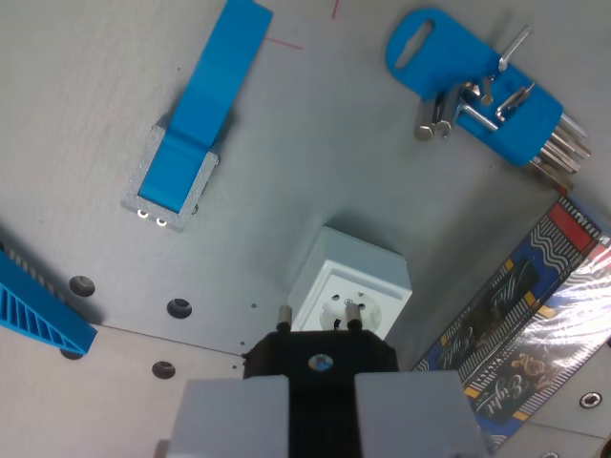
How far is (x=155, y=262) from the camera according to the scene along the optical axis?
40.3cm

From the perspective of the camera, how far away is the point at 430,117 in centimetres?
31.9

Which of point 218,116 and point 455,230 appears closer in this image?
point 218,116

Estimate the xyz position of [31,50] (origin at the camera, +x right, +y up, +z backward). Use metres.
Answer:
(-0.162, 0.107, -0.336)

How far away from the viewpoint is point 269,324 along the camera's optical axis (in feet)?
1.411

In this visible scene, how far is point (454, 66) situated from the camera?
1.106ft

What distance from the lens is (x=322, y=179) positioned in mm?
377

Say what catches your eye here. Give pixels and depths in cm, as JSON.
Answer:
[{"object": "patterned packet", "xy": [534, 305], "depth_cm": 35.7}, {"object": "white socket", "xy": [349, 289], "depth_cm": 35.9}, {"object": "blue ribbed block", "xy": [38, 310], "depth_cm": 38.7}, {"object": "blue hex-key holder", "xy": [478, 91], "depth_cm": 33.7}, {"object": "grey metal table", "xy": [87, 105], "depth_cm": 35.2}, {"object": "plate", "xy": [196, 119], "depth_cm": 32.5}]

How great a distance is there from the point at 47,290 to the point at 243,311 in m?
0.137

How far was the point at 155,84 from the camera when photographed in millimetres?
347

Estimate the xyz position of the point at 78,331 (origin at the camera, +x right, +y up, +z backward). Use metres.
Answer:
(-0.162, -0.068, -0.406)

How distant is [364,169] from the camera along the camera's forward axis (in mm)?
374

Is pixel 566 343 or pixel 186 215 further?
pixel 566 343

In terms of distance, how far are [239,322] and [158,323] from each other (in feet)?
0.195

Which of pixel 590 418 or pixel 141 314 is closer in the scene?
pixel 141 314

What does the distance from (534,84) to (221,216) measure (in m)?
0.209

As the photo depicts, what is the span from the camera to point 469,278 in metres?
0.414

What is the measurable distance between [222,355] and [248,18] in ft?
0.806
